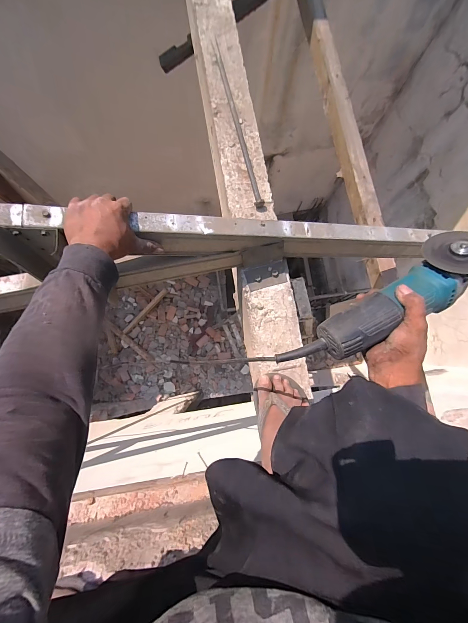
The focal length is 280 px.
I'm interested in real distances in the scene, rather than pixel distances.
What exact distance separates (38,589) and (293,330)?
529 millimetres

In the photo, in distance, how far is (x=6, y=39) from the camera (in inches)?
54.43

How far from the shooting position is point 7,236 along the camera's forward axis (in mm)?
407

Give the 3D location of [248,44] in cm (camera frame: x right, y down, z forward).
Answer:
(8.3, -154.9, 161.3)

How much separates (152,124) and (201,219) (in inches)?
91.81

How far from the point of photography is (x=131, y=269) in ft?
1.865

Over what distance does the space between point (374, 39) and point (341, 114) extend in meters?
1.435

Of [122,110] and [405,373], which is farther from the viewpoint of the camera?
[122,110]

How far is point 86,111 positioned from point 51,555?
8.330 ft

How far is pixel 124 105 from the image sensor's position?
207.8 cm

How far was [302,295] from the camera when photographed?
188.8 cm

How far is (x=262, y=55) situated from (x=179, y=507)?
7.511 feet

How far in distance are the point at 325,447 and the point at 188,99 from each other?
9.009ft

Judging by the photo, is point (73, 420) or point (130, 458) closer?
point (73, 420)

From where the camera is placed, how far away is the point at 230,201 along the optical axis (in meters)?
0.663

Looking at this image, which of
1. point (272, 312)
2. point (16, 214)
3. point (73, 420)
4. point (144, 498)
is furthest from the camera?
point (144, 498)

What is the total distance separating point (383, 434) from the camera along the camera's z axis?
18.0cm

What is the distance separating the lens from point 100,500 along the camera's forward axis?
726 mm

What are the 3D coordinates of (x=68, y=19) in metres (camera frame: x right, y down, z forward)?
(-0.867, -1.533, 1.456)

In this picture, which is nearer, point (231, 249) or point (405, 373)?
point (405, 373)

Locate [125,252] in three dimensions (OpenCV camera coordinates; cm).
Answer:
(-17.2, -9.4, 44.0)

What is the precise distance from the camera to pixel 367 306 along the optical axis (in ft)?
1.253

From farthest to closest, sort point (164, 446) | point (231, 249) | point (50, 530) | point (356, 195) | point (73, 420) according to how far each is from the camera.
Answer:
1. point (164, 446)
2. point (356, 195)
3. point (231, 249)
4. point (73, 420)
5. point (50, 530)
